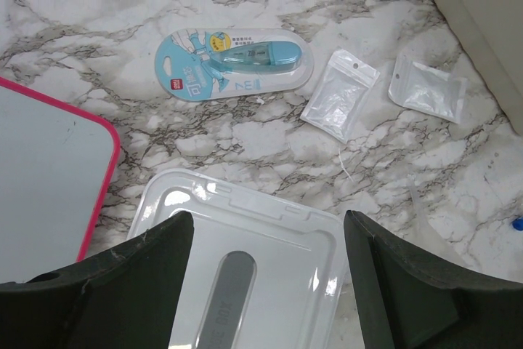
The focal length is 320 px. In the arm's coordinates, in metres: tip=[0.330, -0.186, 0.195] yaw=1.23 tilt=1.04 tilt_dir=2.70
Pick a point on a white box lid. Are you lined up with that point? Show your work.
White box lid: at (250, 291)
Where the gripper would land if lowered vertically: (249, 223)
Offset right in the image ≈ 0.003 m
Offset up in the image ≈ -0.065 m
Image right, in the arm's axes = (cos(yaw), sin(yaw)) = (cos(1.23), sin(1.23)) = (0.334, 0.942)
Image up, in the arm's axes = (-sin(yaw), cos(yaw)) = (-0.942, 0.334)
Move = offset right × image right + offset up × image up = 0.003 × (0.334, 0.942) + (-0.065) × (-0.942, 0.334) = (0.062, -0.019) m
Target = tip + move = (0.330, -0.186) + (0.062, -0.019) = (0.392, -0.205) m
Length of the move = √(0.062² + (-0.019)²) = 0.065 m
Lined up (within 0.02 m)? 0.065 ≥ 0.02, so no
